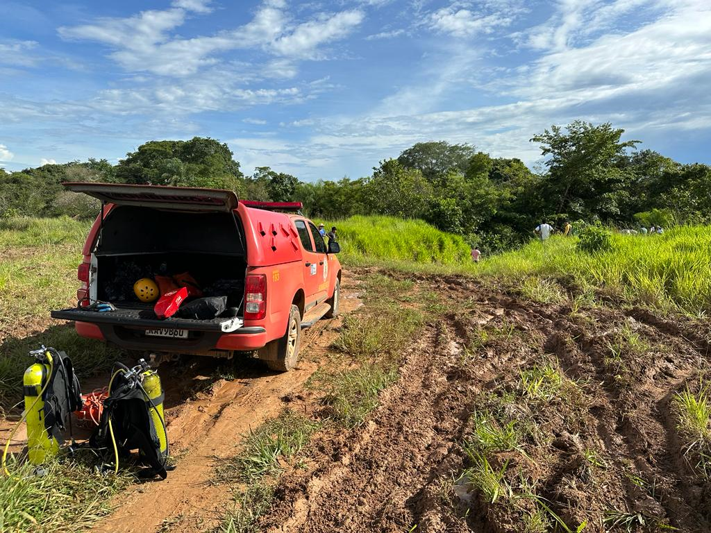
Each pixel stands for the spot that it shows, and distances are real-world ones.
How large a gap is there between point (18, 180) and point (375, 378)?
44191 mm

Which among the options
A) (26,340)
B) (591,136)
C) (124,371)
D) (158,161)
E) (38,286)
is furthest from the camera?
(158,161)

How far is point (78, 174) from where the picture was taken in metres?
32.3

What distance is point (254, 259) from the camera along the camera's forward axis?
3.69m

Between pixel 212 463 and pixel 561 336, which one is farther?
pixel 561 336

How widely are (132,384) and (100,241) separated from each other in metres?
2.05

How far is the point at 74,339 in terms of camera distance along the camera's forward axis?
4.76 metres

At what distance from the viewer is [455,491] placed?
2.61m

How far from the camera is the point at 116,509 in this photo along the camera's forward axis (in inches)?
99.4

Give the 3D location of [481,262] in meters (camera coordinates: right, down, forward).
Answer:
(4.14, -0.13, 13.22)

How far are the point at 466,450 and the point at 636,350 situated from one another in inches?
114

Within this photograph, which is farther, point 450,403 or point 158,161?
point 158,161

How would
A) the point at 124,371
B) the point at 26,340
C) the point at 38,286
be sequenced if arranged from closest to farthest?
1. the point at 124,371
2. the point at 26,340
3. the point at 38,286

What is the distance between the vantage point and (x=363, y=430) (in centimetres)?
337

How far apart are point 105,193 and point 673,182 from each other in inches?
1332

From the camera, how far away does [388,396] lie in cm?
396

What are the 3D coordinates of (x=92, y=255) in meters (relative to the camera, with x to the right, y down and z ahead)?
(-2.61, -0.11, 3.99)

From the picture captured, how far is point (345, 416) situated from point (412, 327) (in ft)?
9.24

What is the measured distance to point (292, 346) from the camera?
465 centimetres

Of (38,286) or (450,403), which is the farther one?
(38,286)

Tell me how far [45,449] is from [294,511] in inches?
68.8

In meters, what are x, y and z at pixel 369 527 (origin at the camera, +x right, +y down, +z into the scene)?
(0.08, 1.55, 2.39)

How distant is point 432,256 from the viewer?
18.4m
